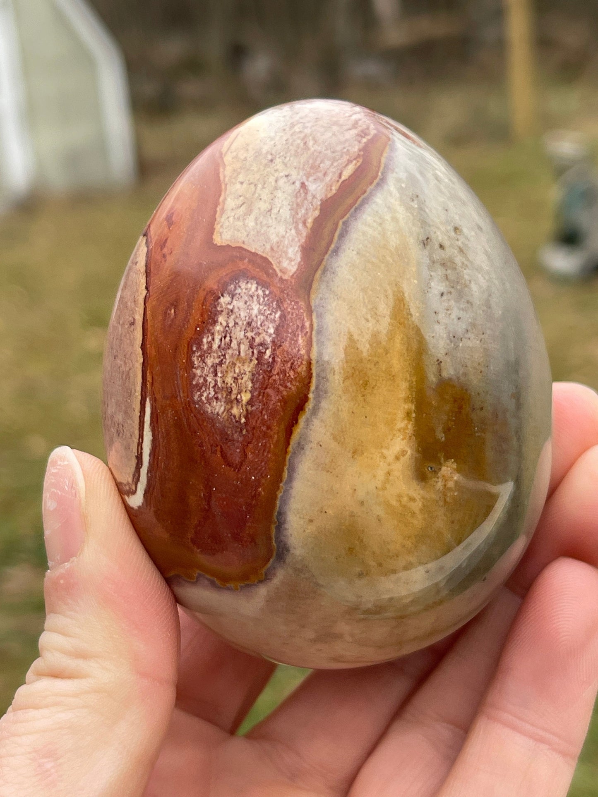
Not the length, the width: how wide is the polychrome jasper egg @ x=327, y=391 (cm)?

Looks like 5.5 centimetres.

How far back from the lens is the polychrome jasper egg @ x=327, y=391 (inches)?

Maybe 5.9 inches.

